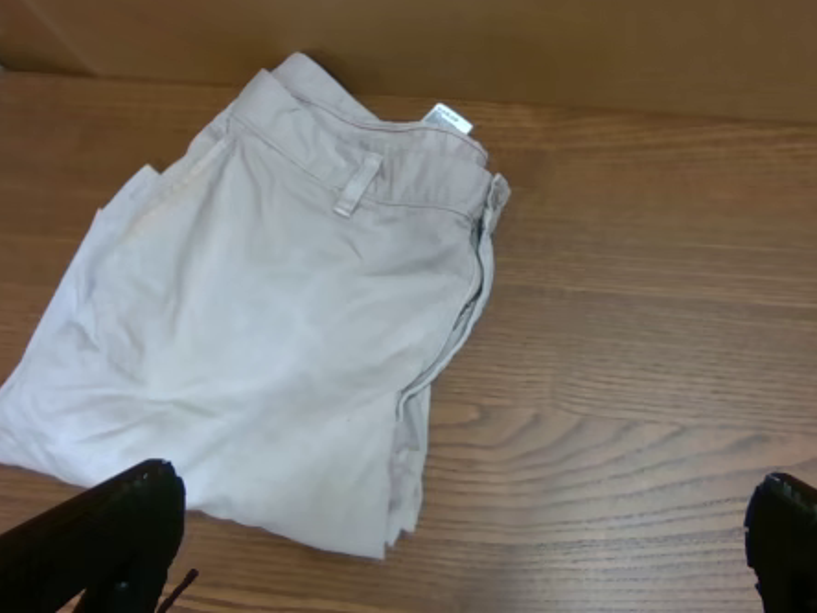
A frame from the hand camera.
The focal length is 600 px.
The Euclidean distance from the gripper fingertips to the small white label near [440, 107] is 43.7 centimetres.
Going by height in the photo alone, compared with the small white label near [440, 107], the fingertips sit lower.
